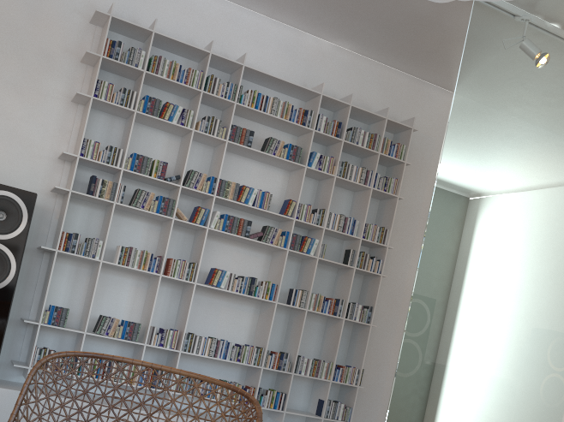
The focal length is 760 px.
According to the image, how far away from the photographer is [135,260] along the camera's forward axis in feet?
13.8

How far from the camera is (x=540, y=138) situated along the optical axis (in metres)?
2.19

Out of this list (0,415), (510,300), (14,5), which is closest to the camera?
(510,300)

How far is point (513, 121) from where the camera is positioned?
7.63ft

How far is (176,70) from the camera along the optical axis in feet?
14.4

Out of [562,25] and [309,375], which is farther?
[309,375]

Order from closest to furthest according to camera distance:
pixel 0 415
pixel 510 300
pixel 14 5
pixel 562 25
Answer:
pixel 510 300
pixel 562 25
pixel 0 415
pixel 14 5

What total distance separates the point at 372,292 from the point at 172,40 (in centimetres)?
194

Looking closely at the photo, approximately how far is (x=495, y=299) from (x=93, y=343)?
277 cm

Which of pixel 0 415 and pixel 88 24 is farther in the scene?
pixel 88 24

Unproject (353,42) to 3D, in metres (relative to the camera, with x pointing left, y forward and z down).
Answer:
(-0.45, 4.94, -1.05)

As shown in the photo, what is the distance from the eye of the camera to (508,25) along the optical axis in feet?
8.20

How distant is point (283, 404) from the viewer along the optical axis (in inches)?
177

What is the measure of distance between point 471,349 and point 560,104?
2.42 ft

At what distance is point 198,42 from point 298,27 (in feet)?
2.17

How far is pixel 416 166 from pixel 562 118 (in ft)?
10.2

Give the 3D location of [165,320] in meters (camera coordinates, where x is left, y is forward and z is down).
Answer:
(0.69, 4.46, 0.65)

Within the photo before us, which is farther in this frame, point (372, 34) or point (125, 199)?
point (372, 34)

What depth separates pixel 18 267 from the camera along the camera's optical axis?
3864mm

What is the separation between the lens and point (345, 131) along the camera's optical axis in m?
4.77

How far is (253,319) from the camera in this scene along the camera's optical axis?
468cm

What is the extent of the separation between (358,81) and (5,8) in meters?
2.16

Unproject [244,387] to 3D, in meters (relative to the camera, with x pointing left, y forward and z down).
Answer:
(0.23, 4.60, 1.09)
